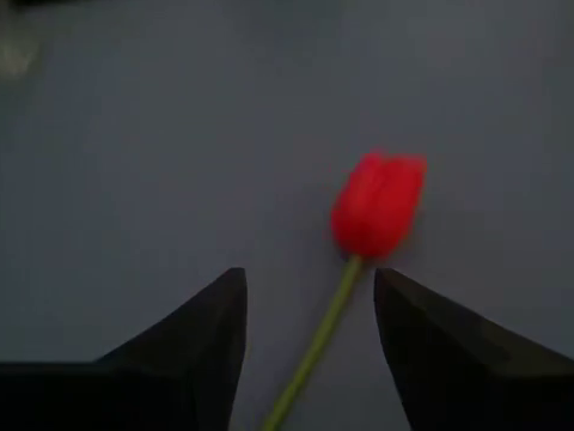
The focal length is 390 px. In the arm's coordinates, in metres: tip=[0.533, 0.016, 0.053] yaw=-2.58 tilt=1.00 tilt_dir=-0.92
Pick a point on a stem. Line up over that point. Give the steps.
Stem: pixel (325, 329)
Where the gripper would land: (321, 341)
Gap right in the image ≈ 0.002 m
Gap up in the image ≈ 0.005 m
Image right, in the arm's axes = (cos(yaw), sin(yaw)) = (cos(-2.58), sin(-2.58)) = (-0.846, -0.533)
Image up, in the arm's axes = (-sin(yaw), cos(yaw)) = (0.533, -0.846)
Move = gap right · image right + gap up · image up = 0.002 · (-0.846, -0.533) + 0.005 · (0.533, -0.846) = (0.001, -0.005) m
Goal = tip + move = (0.533, 0.016) + (0.001, -0.005) = (0.534, 0.011) m
Distance to move = √(0.001² + (-0.005)²) = 0.005 m
Already lined up (within 0.02 m)? 0.005 < 0.02, so yes
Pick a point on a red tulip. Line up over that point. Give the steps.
Red tulip: pixel (373, 211)
Where the gripper would land: (321, 341)
Gap right in the image ≈ 0.023 m
Gap up in the image ≈ 0.041 m
Image right, in the arm's axes = (cos(yaw), sin(yaw)) = (cos(-2.58), sin(-2.58)) = (-0.846, -0.533)
Image up, in the arm's axes = (-sin(yaw), cos(yaw)) = (0.533, -0.846)
Move = gap right · image right + gap up · image up = 0.023 · (-0.846, -0.533) + 0.041 · (0.533, -0.846) = (0.002, -0.047) m
Goal = tip + move = (0.533, 0.016) + (0.002, -0.047) = (0.535, -0.031) m
Distance to move = √(0.002² + (-0.047)²) = 0.047 m
Already lined up (within 0.02 m)? 0.047 ≥ 0.02, so no
